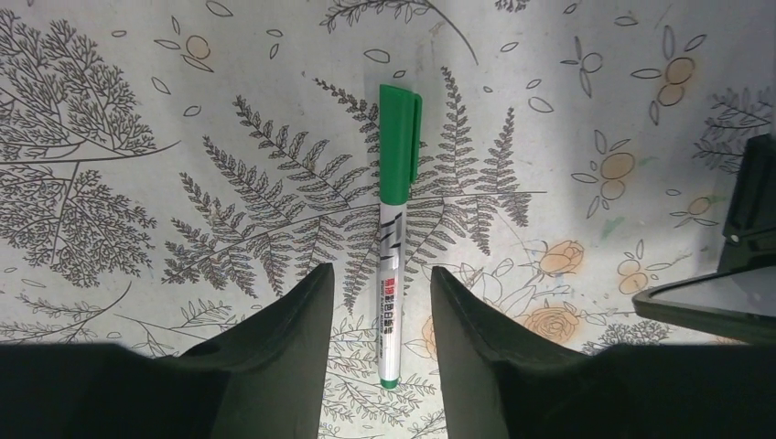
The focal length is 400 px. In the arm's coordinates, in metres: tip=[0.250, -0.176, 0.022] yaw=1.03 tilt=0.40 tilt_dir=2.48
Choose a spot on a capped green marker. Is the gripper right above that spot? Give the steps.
Capped green marker: at (395, 230)
Spot straight below the gripper: (382, 254)
Offset right in the picture: about 0.006 m
Offset up in the picture: about 0.012 m
Picture right, in the arm's axes = (cos(yaw), sin(yaw)) = (cos(1.03), sin(1.03)) = (0.515, 0.857)
Picture up, in the arm's axes = (-sin(yaw), cos(yaw)) = (-0.857, 0.515)
Move = offset right * picture right + offset up * picture up = 0.006 * (0.515, 0.857) + 0.012 * (-0.857, 0.515) = (-0.007, 0.011) m
Target = tip + move = (0.250, -0.176) + (-0.007, 0.011) = (0.243, -0.165) m
Length of the move = sqrt((-0.007)^2 + 0.011^2) = 0.013 m
Lined up (within 0.02 m)? 0.013 < 0.02, so yes
